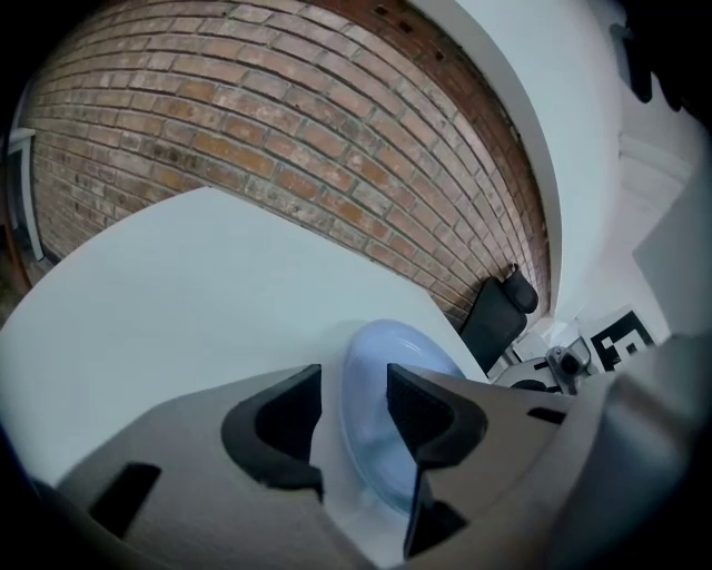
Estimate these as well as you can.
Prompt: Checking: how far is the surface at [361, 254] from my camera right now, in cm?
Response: Depth: 52.6 cm.

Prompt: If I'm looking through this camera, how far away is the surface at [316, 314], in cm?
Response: About 23.7 cm.

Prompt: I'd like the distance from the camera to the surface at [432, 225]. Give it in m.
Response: 0.513 m from the camera.

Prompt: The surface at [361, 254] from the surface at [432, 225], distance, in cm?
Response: About 25.8 cm.

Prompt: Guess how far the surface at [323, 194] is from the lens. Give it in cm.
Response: The depth is 39.8 cm.

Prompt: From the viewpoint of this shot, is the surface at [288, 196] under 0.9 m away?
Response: yep

